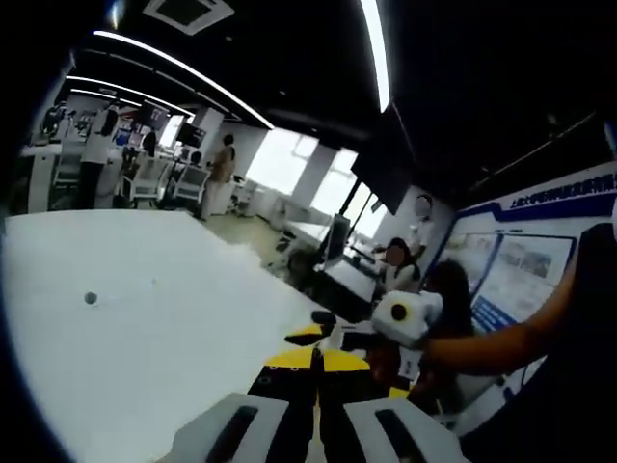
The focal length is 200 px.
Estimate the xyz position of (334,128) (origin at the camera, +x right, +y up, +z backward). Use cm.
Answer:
(31.0, 254.1, -365.1)

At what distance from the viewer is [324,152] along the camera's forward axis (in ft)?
15.130

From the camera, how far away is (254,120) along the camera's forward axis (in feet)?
15.647

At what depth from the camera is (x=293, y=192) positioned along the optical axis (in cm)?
484.5

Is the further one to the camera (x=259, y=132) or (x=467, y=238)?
(x=259, y=132)

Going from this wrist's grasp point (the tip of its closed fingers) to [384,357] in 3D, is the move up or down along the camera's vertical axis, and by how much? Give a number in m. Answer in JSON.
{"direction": "down", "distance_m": 0.099}

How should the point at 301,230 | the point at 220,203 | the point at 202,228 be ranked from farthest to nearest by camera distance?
the point at 220,203, the point at 301,230, the point at 202,228

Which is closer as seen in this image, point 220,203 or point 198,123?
point 220,203

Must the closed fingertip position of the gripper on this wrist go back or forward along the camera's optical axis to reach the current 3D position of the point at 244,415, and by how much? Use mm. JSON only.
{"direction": "back", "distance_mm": 77}

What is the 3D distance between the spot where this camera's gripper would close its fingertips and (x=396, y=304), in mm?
160

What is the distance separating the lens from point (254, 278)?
2.465 ft

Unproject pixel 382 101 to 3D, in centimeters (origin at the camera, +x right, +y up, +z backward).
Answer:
(69.7, 165.7, -172.0)

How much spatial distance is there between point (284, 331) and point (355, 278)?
0.532m

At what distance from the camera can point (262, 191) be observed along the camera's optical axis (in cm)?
446.8

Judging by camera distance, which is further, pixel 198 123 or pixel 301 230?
pixel 198 123

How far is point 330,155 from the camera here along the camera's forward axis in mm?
4586

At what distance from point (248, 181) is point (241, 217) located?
33.72 inches

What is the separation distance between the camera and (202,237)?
0.834 metres

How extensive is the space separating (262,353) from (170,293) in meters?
0.291

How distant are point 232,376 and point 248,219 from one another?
4.686m

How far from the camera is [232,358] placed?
0.370m

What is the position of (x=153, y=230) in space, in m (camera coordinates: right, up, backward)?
(-0.685, 0.092, -0.639)

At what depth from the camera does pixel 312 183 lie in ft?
15.501

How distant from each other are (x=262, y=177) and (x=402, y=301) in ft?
17.762

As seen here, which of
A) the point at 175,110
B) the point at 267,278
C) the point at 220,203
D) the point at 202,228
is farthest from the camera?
the point at 175,110

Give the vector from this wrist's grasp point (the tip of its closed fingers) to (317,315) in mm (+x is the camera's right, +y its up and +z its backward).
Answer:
(-2, -171, -566)

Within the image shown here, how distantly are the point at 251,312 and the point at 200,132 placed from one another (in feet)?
11.512
